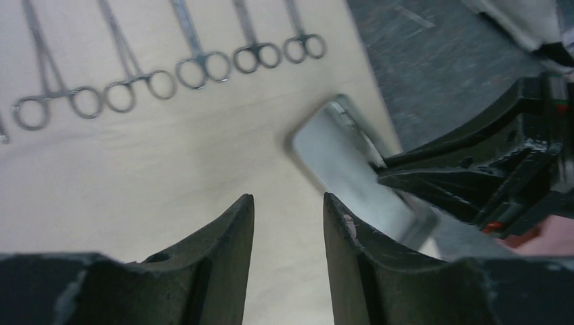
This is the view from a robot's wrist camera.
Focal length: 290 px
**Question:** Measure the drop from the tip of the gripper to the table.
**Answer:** The drop is 6.2 in.

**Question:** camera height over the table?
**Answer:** It's 11.8 in up.

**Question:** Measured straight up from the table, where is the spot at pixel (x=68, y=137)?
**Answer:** Its height is 0.0 in.

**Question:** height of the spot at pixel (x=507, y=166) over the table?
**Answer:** Its height is 7.2 in.

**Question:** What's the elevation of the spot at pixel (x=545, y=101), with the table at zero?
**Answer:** Its height is 7.8 in.

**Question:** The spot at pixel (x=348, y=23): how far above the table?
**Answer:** It's 0.0 in up.

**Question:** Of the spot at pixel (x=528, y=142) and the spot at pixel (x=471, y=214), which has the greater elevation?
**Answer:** The spot at pixel (x=528, y=142) is higher.

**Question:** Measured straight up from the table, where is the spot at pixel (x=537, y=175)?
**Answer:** It's 7.5 in up.

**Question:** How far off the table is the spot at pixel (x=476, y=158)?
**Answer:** It's 6.6 in up.

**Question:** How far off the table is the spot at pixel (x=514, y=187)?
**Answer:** It's 7.1 in up.

